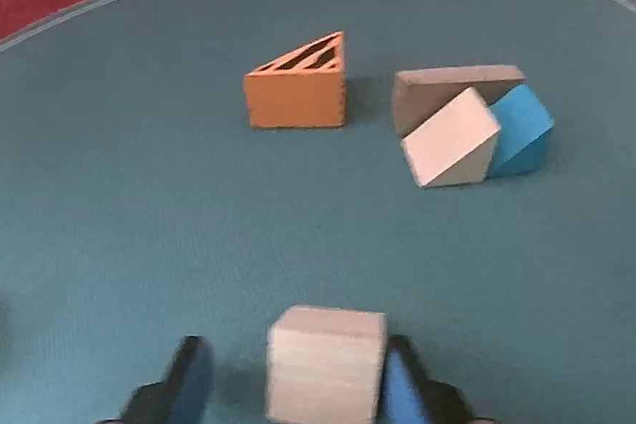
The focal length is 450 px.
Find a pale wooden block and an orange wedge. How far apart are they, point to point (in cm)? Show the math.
Pale wooden block: pixel (324, 368), depth ≈ 11.1 cm
Orange wedge: pixel (298, 94), depth ≈ 18.7 cm
Offset in the image plane ≈ 9.5 cm
Depth offset = 18.7 - 11.1 = 7.6 cm
Total distance = √(offset in the image plane² + depth offset²) = √(9.5² + 7.6²) = 12.2 cm
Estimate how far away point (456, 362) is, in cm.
12.4
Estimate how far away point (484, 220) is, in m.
0.16
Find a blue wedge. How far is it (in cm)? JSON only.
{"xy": [519, 132], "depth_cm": 16.4}
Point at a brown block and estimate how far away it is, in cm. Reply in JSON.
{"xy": [449, 83], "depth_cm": 17.1}
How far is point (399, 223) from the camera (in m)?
0.16
